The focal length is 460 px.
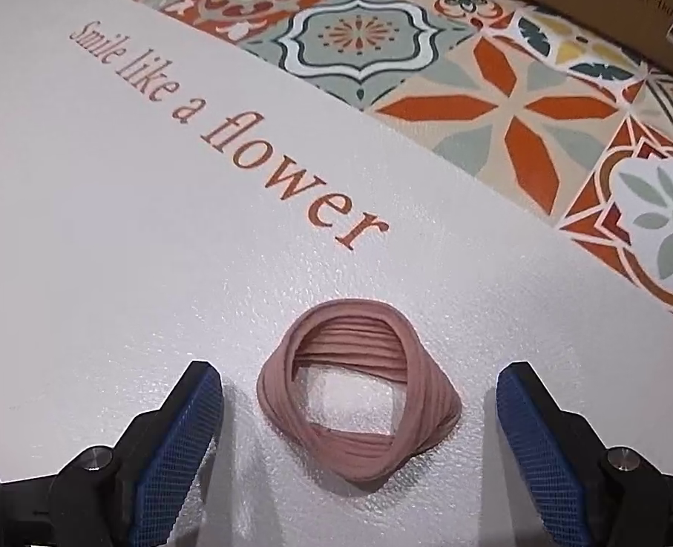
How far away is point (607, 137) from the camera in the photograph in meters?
0.172

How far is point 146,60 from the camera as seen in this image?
8.60 inches

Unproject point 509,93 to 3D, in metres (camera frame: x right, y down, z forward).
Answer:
(0.079, -0.082, 0.187)

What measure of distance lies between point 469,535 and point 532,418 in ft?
0.130

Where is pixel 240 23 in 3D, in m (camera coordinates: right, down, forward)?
(-0.057, -0.143, 0.231)

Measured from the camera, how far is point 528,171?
16.2cm

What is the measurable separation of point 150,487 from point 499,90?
201 mm

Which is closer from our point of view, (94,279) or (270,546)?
(270,546)

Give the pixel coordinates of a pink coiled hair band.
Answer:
[359,402]

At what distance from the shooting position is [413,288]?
0.140 m

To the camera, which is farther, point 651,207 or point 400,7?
point 400,7

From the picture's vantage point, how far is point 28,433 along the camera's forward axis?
11.9 cm

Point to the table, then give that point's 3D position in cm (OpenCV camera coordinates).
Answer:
(68, 205), at (-11.3, -2.7, 16.7)

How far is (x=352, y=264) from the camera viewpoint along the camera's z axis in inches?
5.74

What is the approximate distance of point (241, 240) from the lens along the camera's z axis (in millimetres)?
152

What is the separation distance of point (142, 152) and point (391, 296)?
0.123m

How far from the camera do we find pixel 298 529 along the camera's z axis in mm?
106

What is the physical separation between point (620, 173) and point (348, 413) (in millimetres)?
146

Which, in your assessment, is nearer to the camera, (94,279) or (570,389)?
(570,389)
